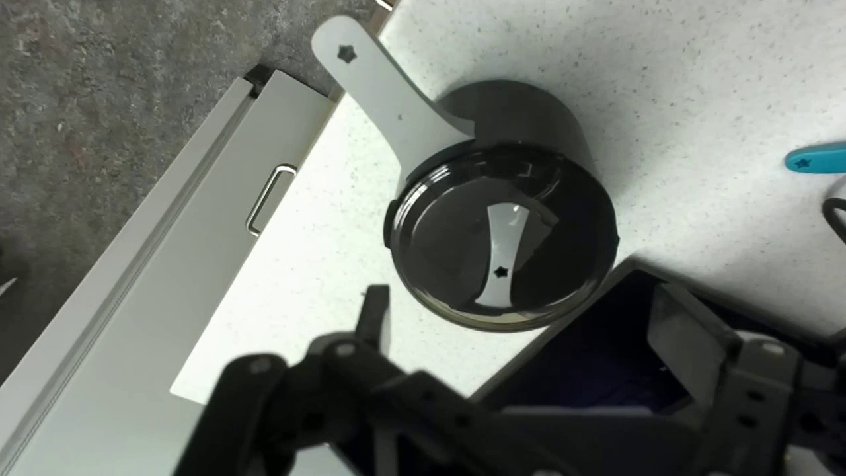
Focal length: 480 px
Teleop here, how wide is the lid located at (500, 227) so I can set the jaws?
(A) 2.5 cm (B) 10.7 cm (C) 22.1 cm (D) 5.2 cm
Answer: B
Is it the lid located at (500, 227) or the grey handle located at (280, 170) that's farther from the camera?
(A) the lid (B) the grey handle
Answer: B
